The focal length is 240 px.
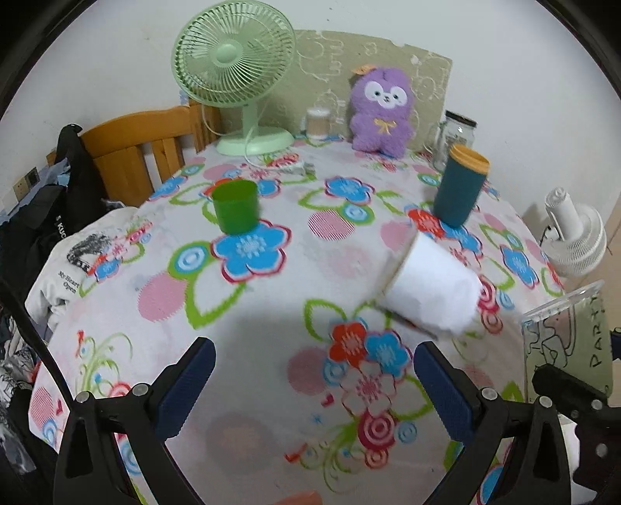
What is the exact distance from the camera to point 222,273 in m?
0.22

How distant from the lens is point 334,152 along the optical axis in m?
0.45

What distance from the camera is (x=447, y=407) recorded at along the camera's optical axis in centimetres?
7.1

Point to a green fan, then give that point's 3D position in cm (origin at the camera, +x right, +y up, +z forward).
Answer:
[237,74], at (-12.3, 32.0, 27.5)

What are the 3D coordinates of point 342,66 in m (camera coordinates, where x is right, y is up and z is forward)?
(0.069, 0.475, 0.399)

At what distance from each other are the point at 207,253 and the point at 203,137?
18.20 inches

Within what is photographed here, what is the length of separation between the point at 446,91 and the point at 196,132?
2.134 ft

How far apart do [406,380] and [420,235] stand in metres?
0.11

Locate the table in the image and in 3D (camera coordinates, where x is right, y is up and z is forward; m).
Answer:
(311, 233), at (-0.002, 0.042, 0.265)

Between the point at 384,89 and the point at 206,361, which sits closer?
the point at 206,361

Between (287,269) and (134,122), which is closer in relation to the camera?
(287,269)

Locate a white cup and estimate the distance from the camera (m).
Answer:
[431, 291], 0.150 m

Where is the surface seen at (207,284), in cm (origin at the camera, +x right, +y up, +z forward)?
(-9.9, -1.2, 21.0)

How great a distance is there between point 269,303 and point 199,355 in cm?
11.0

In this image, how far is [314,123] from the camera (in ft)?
1.56

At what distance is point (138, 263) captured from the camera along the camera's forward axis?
0.729 feet

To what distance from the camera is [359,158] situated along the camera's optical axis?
0.43 metres

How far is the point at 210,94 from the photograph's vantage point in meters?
0.30

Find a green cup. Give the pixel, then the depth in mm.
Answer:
(236, 206), 230 mm

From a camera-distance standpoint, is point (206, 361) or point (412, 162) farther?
point (412, 162)

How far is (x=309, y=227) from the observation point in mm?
272
